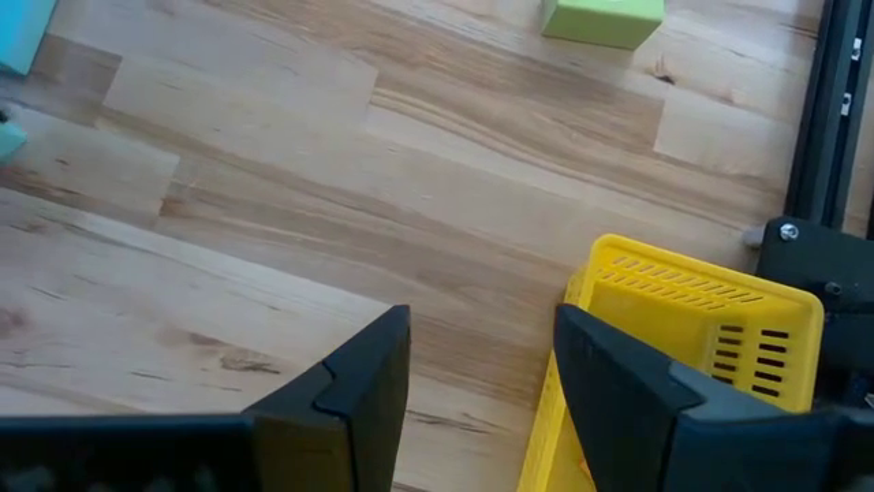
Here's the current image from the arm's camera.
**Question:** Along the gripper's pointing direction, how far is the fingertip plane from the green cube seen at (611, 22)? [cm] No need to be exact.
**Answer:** 19 cm.

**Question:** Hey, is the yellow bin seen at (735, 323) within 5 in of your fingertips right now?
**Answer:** No.

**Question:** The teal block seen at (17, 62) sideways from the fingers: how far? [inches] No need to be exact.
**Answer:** Left: 9 in.

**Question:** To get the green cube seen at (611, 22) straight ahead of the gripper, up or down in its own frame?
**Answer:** Up.

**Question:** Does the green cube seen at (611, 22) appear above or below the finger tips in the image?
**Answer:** Above.

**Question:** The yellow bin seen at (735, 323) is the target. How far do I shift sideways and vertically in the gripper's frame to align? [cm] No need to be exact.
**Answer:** Right: 15 cm; down: 7 cm.

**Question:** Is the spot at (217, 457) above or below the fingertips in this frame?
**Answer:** Below.

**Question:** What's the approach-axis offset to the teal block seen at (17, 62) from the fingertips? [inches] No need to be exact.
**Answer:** 6 in.

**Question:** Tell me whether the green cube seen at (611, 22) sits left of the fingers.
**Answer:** No.

